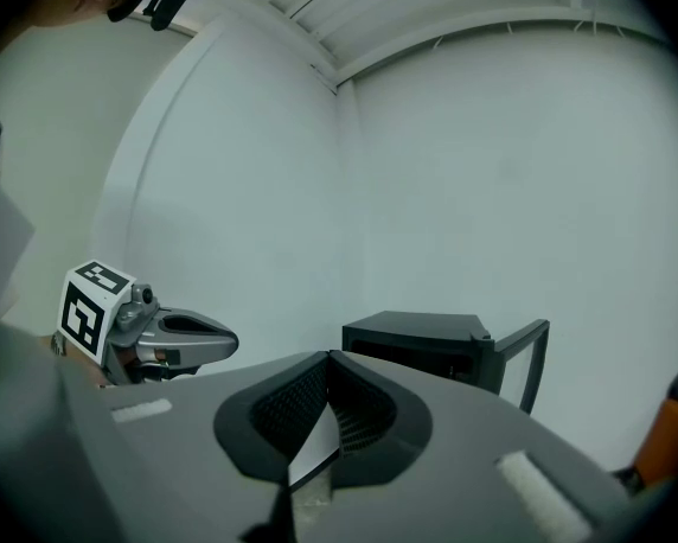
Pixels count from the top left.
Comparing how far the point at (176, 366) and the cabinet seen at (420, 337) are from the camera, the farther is the cabinet seen at (420, 337).
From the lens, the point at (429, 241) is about 75.3 centimetres away.
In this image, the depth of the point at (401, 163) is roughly 83.2 centimetres.
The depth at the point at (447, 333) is 41.0 centimetres.
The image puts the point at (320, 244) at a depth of 85.8 centimetres.
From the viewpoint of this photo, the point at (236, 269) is 54.8 centimetres away.
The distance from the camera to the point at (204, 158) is 44.9 centimetres.
